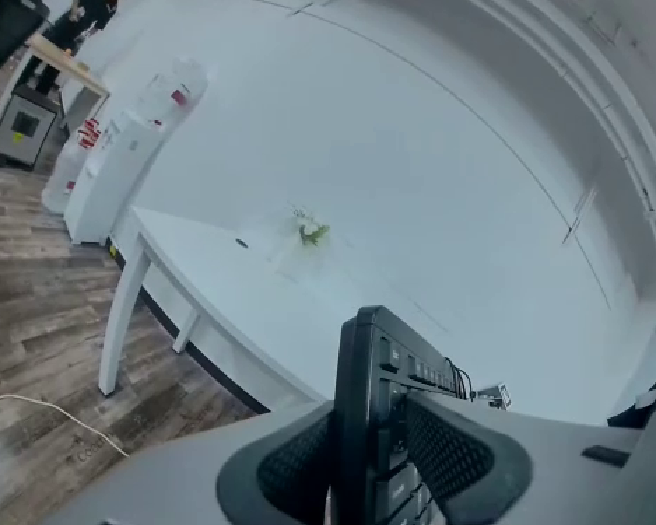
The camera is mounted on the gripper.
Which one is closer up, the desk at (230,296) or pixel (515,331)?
The desk at (230,296).
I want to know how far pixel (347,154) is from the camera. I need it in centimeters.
About 110.1 cm.
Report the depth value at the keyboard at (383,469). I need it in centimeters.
About 6.8 cm.
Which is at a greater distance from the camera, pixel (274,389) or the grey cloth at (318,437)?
No grey cloth in view.
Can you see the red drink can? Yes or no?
No.
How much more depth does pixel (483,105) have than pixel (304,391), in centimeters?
About 58.2 cm.
